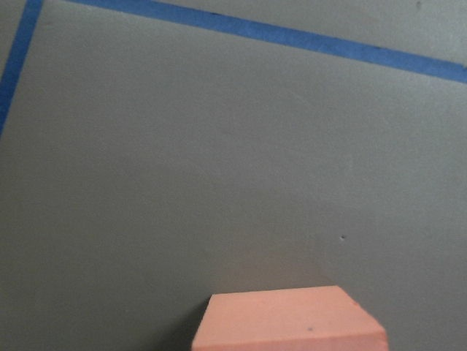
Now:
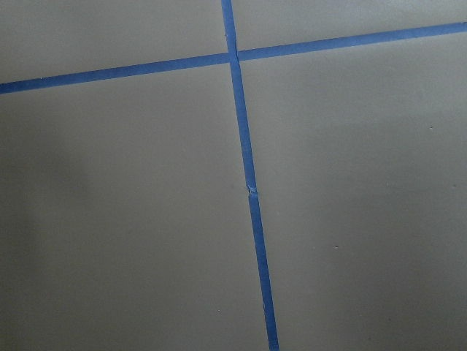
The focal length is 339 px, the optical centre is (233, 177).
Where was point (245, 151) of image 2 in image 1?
out of view
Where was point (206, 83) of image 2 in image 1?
out of view
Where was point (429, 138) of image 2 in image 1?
[332, 257]
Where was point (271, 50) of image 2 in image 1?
out of view
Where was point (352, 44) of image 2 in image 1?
[248, 36]
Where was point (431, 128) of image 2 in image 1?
[343, 239]
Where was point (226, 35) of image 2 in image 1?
out of view
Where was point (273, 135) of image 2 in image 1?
[47, 140]
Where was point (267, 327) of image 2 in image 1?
out of view
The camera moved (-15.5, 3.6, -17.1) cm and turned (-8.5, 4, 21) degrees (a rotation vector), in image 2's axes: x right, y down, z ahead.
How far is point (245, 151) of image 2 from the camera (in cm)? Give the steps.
Same point in image 1: out of view, so can't triangulate
Depth by eye: about 34.0 cm
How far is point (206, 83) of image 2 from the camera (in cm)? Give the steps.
Same point in image 1: out of view, so can't triangulate
Depth by eye: about 33.6 cm
